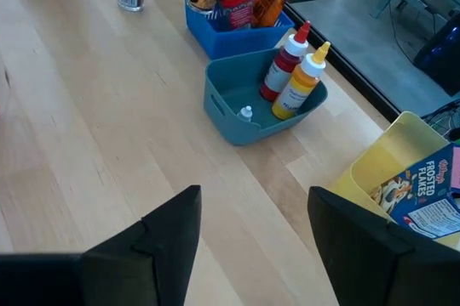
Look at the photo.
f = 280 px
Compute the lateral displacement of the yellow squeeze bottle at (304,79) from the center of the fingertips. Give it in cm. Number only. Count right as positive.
7.7

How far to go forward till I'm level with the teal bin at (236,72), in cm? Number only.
28.9

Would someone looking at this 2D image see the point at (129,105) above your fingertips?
Yes

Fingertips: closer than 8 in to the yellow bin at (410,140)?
No

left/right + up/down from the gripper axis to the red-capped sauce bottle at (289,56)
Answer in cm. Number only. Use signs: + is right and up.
(6.0, 4.5)

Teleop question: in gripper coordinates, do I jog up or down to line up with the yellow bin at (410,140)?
down

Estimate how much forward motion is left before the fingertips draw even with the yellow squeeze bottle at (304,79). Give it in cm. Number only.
25.2

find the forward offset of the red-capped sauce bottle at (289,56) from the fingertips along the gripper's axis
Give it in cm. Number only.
27.5

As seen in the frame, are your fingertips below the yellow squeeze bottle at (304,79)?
Yes

